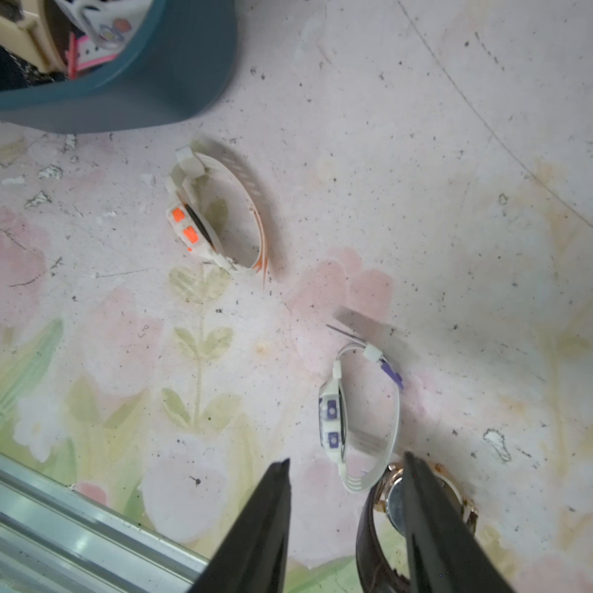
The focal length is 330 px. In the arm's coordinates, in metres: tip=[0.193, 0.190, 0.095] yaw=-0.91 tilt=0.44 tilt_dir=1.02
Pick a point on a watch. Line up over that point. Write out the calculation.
Watch: pixel (332, 410)
Where the gripper would land: (370, 382)
Error right in the image ≈ -0.014 m
Error up in the image ≈ -0.004 m
Image right, in the arm's axes = (cos(yaw), sin(yaw)) = (cos(-0.91), sin(-0.91)) = (0.614, -0.790)
Image up, in the arm's axes = (-sin(yaw), cos(yaw)) = (0.790, 0.614)
Move = error right × image right + error up × image up = -0.014 × (0.614, -0.790) + (-0.004) × (0.790, 0.614) = (-0.012, 0.009) m
Goal = tip + move = (0.193, 0.190) + (-0.012, 0.009) = (0.181, 0.199) m
Length of the move = √((-0.012)² + 0.009²) = 0.015 m
Lined up to begin with (within 0.02 m)? 0.015 < 0.02, so yes
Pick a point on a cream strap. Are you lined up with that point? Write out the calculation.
Cream strap: pixel (190, 225)
Where the gripper would land: (370, 382)
Error right in the image ≈ -0.081 m
Error up in the image ≈ 0.075 m
Image right, in the arm's axes = (cos(yaw), sin(yaw)) = (cos(-0.91), sin(-0.91)) = (0.614, -0.790)
Image up, in the arm's axes = (-sin(yaw), cos(yaw)) = (0.790, 0.614)
Move = error right × image right + error up × image up = -0.081 × (0.614, -0.790) + 0.075 × (0.790, 0.614) = (0.010, 0.110) m
Goal = tip + move = (0.193, 0.190) + (0.010, 0.110) = (0.203, 0.300) m
Length of the move = √(0.010² + 0.110²) = 0.110 m
Lined up (within 0.02 m)? 0.110 ≥ 0.02, so no
